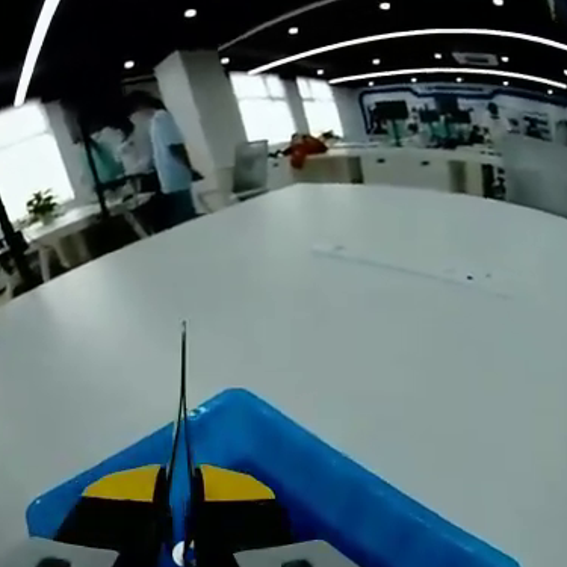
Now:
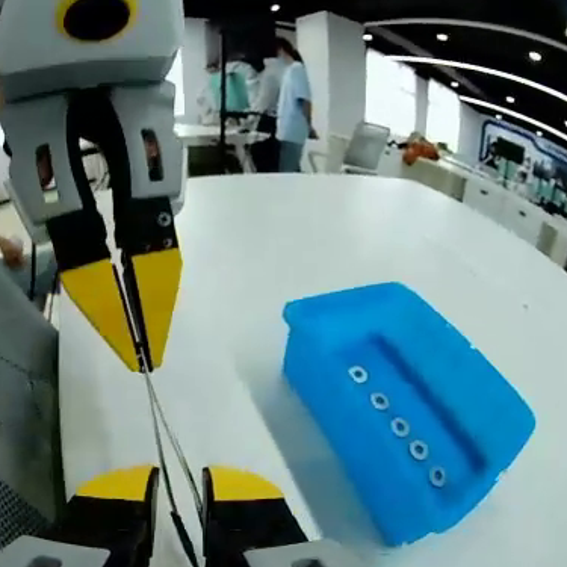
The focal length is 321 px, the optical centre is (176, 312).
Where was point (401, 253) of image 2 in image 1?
[285, 286]
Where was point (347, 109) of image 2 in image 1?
[224, 137]
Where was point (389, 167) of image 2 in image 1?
[279, 178]
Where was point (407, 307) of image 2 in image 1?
[259, 419]
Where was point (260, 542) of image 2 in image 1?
on the gripper
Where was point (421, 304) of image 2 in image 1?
[275, 413]
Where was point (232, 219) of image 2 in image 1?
[78, 324]
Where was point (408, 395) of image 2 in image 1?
hidden
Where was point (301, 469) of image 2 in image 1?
out of view
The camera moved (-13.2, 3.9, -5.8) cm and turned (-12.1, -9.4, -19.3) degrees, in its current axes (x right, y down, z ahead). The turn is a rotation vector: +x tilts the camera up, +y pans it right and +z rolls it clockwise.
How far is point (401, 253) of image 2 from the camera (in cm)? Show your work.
Match in image 1: (285, 286)
Lens distortion: too large to triangulate
Depth ≈ 37.5 cm
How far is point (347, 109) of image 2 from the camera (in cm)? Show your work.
Match in image 1: (224, 137)
Lens distortion: too large to triangulate
Depth ≈ 285.6 cm
